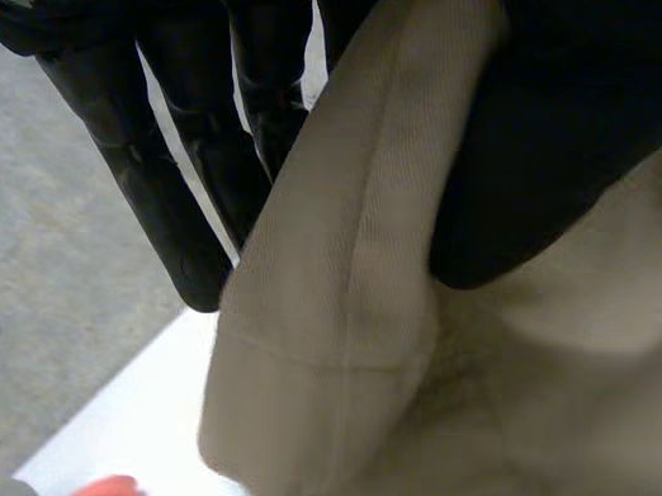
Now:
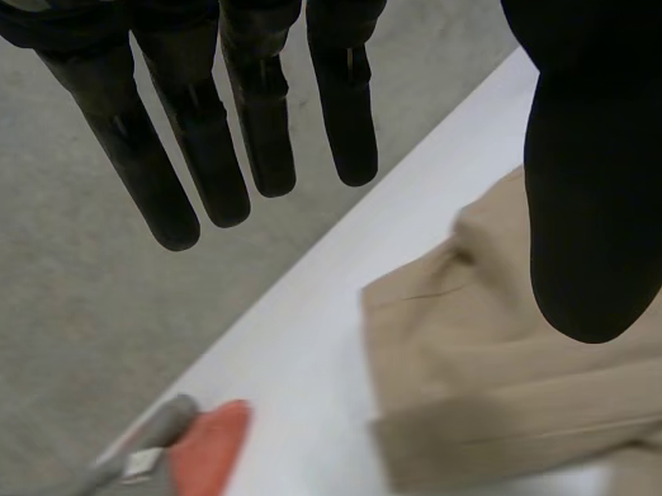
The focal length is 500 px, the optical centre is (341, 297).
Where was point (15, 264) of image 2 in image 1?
out of view
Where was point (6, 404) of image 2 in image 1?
out of view
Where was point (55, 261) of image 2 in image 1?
out of view
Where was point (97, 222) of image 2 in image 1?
out of view
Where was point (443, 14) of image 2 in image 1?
out of view
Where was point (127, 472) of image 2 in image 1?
out of view
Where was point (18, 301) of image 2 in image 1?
out of view
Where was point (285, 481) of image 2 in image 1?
out of view
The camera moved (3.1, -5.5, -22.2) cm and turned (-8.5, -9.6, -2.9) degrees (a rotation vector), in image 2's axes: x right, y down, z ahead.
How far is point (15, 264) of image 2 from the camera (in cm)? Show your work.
Match in image 1: out of view, so can't triangulate
Depth by eye ≈ 61.1 cm
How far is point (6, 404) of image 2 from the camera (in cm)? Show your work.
Match in image 1: out of view, so can't triangulate
Depth by eye ≈ 63.0 cm
